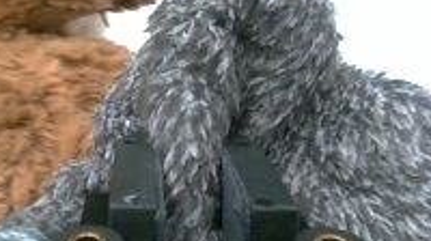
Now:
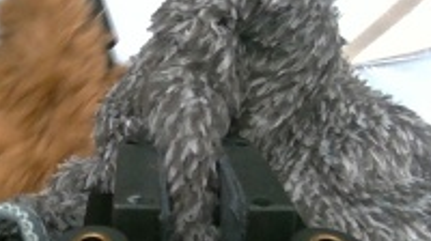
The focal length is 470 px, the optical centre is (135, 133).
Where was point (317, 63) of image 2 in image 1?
moved
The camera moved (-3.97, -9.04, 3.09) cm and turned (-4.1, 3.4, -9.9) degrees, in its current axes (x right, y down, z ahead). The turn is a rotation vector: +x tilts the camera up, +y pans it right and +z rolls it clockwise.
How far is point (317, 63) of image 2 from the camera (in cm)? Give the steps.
Same point in image 1: it moved, so can't triangulate
Depth ≈ 11.6 cm
